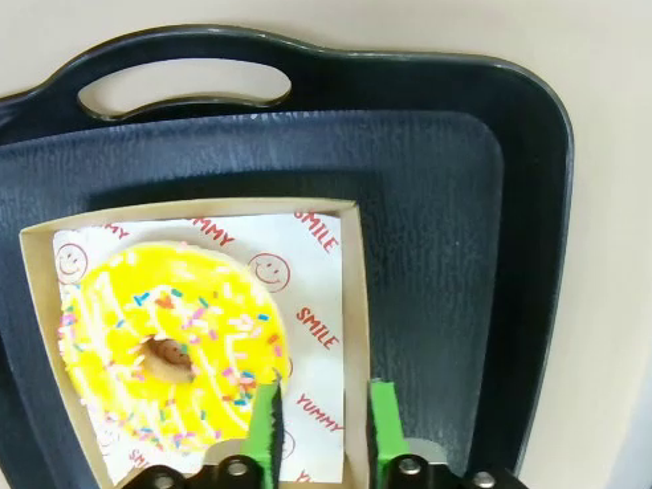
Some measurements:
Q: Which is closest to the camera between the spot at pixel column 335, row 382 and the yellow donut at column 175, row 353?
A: The yellow donut at column 175, row 353 is closer.
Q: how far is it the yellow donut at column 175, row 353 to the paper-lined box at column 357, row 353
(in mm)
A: Looks like 71 mm.
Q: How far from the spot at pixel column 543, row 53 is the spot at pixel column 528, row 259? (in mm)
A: About 84 mm.
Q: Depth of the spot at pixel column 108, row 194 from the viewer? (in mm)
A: Around 193 mm.
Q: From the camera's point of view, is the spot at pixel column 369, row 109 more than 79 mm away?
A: yes
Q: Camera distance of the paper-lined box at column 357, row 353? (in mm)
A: I'd estimate 184 mm.
